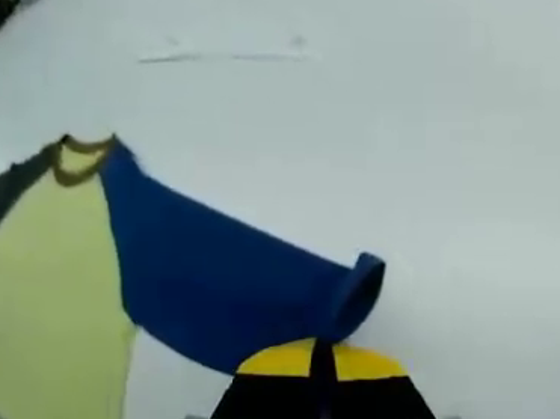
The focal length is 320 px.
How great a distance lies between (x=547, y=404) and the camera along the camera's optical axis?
6.11 inches

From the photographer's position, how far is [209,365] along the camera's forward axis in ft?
0.77

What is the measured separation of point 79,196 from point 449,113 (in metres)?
0.43

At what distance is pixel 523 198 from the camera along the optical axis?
230mm

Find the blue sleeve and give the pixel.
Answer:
(225, 285)

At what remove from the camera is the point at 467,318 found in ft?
0.68

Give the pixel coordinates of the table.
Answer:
(450, 110)

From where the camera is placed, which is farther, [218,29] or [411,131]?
[218,29]

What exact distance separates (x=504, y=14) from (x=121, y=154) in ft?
1.89

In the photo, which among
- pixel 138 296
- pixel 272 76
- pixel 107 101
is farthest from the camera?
pixel 107 101

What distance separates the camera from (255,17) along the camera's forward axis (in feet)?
1.34

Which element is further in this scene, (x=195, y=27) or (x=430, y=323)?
(x=195, y=27)

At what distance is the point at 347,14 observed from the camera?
1.229ft

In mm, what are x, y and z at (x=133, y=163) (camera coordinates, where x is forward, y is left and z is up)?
(332, 166, 50)

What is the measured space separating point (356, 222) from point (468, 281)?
10.5 cm

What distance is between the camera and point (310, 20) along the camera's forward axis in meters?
0.38

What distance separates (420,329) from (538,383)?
0.12 meters

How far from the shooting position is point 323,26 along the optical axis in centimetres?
37.1

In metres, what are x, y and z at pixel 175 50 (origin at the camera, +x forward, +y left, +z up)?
(0.413, 0.160, 0.230)
